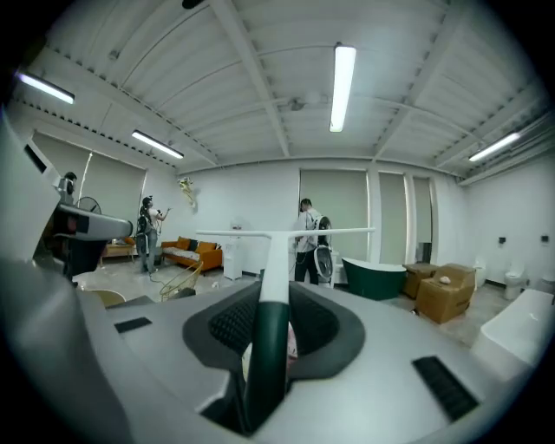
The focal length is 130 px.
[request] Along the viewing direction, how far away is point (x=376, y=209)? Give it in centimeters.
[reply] 235.3cm.
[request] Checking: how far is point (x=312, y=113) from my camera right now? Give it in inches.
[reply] 64.1in.
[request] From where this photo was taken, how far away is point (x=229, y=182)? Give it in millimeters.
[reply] 3180mm.
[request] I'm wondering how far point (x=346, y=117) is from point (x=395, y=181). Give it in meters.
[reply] 1.900m.
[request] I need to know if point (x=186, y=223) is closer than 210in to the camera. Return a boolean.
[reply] True
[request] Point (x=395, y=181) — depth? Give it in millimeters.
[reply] 2334mm.
